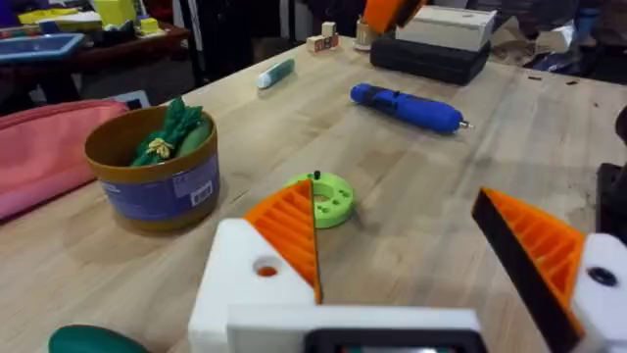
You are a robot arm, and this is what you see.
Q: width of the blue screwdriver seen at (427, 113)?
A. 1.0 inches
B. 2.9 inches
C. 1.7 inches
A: C
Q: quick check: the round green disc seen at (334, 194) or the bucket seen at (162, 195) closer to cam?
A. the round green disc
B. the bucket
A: B
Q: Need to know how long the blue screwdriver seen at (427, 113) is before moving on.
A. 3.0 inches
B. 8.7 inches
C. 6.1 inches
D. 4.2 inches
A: B
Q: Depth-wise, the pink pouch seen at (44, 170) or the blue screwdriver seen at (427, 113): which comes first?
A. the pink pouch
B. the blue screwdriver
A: A
